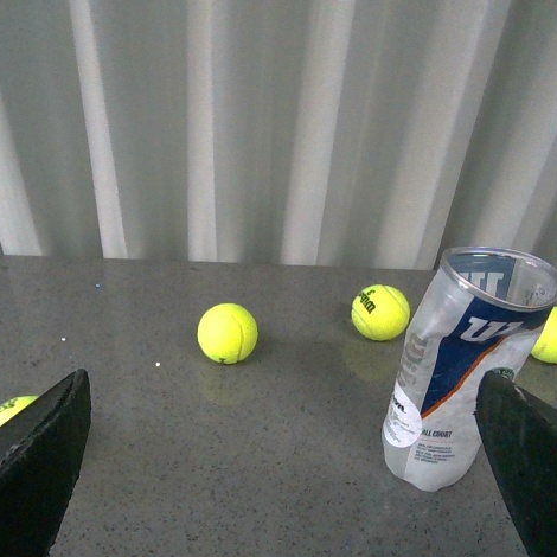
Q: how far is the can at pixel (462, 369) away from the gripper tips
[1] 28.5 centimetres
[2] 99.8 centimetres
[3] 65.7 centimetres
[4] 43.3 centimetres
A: [1] 28.5 centimetres
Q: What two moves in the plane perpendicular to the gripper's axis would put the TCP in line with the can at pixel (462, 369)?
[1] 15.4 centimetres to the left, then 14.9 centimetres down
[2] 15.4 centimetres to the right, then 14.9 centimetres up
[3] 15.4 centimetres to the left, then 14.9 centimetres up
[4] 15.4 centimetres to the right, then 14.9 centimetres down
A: [4] 15.4 centimetres to the right, then 14.9 centimetres down
